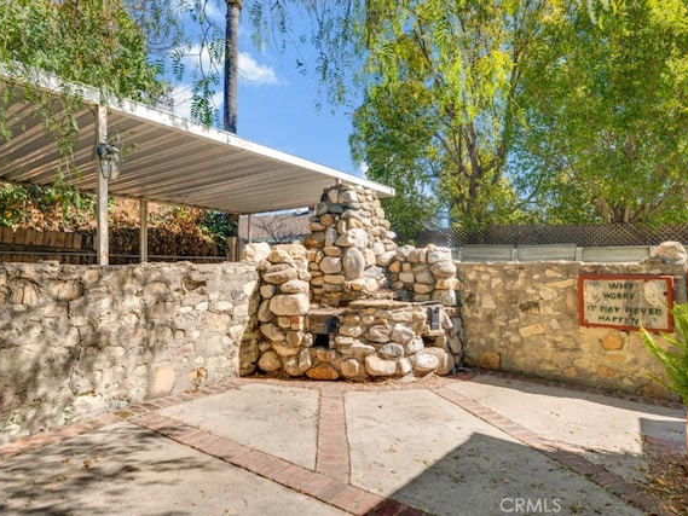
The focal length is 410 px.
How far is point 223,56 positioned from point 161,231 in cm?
821

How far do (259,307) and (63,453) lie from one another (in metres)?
2.48

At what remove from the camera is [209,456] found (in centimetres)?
277

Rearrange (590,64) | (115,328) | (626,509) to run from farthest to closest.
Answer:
(590,64) → (115,328) → (626,509)

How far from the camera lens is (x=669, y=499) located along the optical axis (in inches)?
94.3

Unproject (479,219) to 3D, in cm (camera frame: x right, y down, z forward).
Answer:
(411, -118, 1257)

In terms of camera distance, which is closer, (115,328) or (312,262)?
(115,328)

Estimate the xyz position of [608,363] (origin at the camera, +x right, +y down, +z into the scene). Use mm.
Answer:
(2945, 1171, 4638)

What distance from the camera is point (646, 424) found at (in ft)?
11.9

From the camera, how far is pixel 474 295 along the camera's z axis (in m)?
5.57

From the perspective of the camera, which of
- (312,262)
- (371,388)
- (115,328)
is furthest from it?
(312,262)

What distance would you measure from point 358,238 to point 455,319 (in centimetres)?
167

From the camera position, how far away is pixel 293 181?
290 inches

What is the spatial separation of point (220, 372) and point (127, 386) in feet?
3.48

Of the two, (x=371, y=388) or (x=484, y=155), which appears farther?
(x=484, y=155)

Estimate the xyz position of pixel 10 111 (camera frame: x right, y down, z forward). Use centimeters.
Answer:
(-321, -141, 388)

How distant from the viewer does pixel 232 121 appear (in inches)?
366

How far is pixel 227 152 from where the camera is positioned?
5587mm

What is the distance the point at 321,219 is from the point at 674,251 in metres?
3.99

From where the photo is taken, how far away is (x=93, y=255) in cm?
812

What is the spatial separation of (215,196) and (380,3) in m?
6.57

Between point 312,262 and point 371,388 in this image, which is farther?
point 312,262

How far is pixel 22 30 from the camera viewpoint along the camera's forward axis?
2577mm
